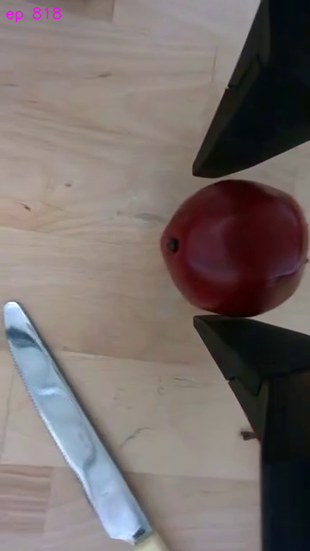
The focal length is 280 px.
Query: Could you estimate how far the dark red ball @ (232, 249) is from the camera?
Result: 0.082 m
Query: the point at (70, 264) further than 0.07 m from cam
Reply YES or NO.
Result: YES
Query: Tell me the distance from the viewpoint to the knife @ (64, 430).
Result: 0.112 m
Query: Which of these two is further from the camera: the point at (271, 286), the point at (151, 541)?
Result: the point at (151, 541)
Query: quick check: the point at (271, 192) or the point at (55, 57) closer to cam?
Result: the point at (271, 192)
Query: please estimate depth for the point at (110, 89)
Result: 0.118 m
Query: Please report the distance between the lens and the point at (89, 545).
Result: 0.114 m
